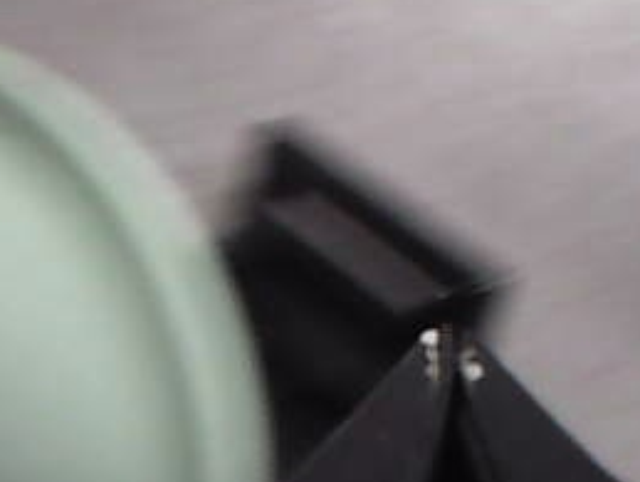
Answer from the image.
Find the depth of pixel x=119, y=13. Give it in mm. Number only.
618
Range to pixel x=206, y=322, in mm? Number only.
298
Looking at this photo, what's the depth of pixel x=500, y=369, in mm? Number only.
118
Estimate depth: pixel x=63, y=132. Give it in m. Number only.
0.296
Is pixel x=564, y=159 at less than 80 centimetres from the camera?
yes
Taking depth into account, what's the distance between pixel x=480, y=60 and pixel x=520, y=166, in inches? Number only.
3.6
